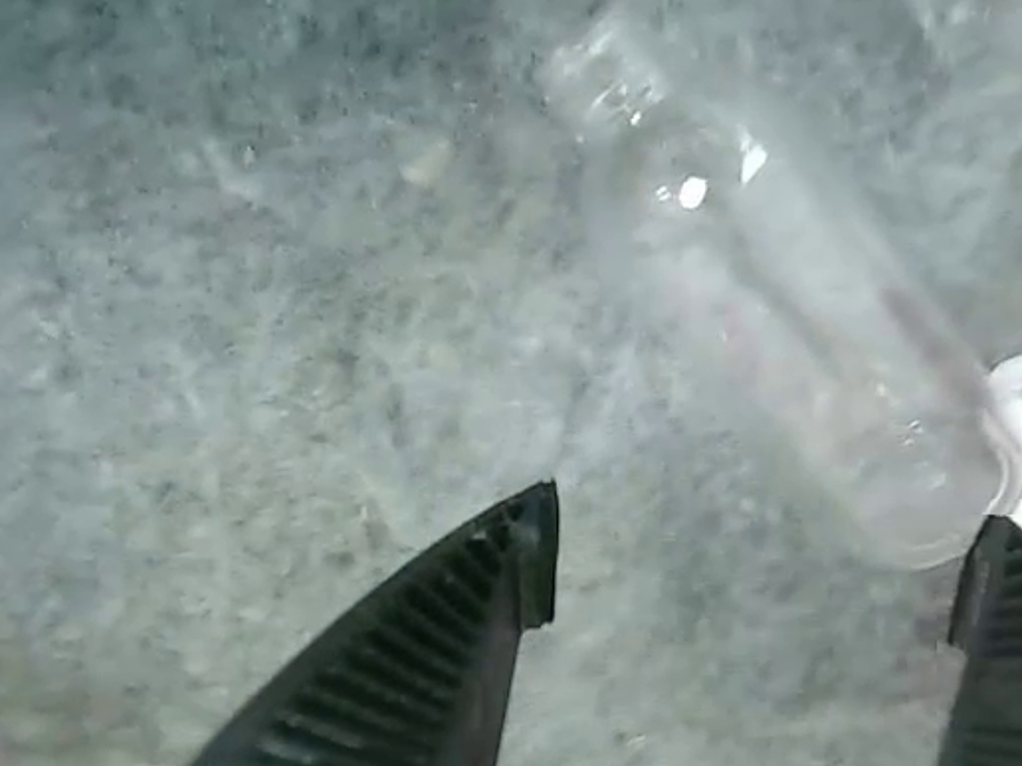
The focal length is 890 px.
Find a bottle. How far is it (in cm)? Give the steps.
Pixel: (741, 244)
Edge pixels: (690, 357), (863, 218)
Size in pixels = sqrt((863 - 690)**2 + (357 - 218)**2) = 222 px
True size ~ 4.5 cm
Distance from the camera = focal length * true size / size in pixels = 890 * 4.5 / 222 = 18.0 cm
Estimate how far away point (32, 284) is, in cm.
17.2
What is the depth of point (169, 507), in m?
0.191
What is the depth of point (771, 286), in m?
0.184
